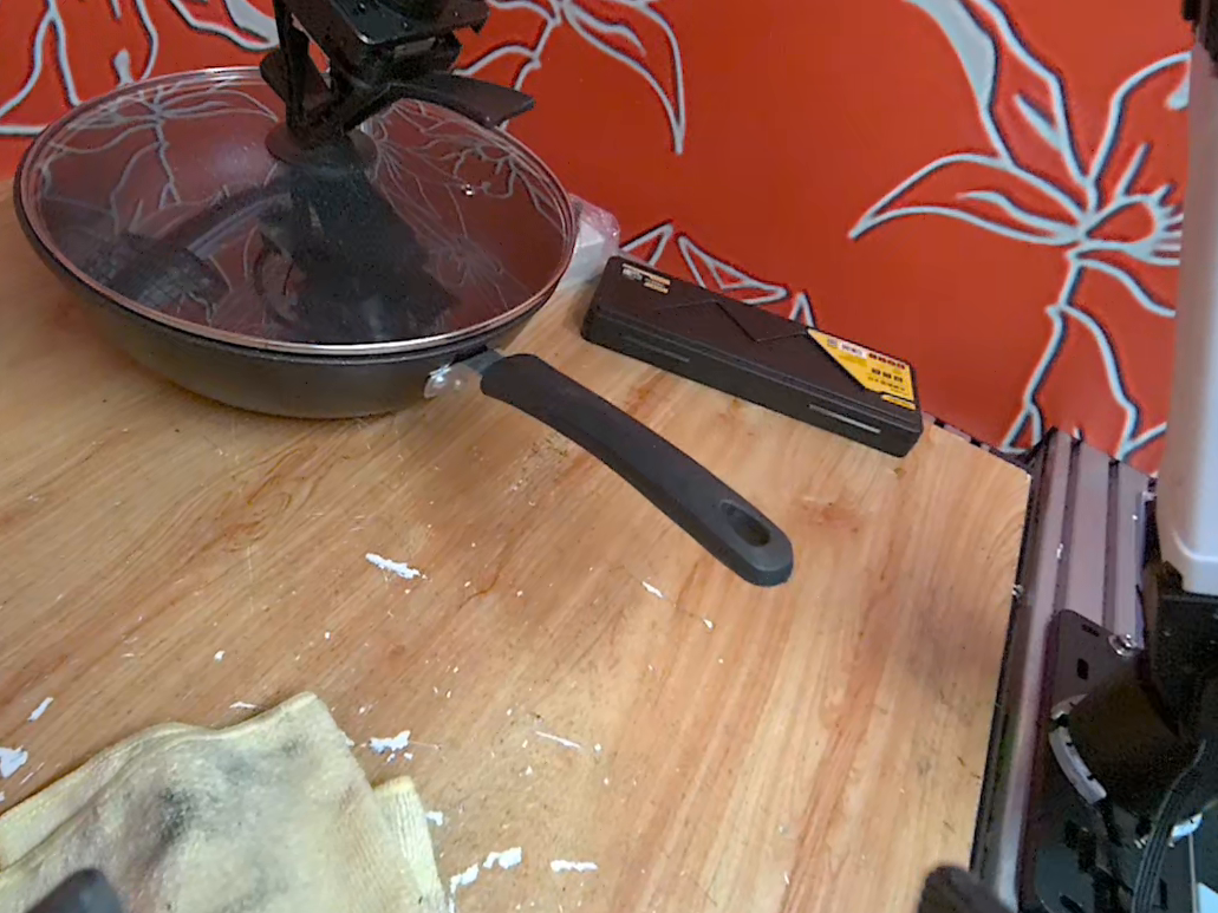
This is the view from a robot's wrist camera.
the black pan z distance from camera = 394 mm.
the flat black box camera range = 574 mm.
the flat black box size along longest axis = 249 mm.
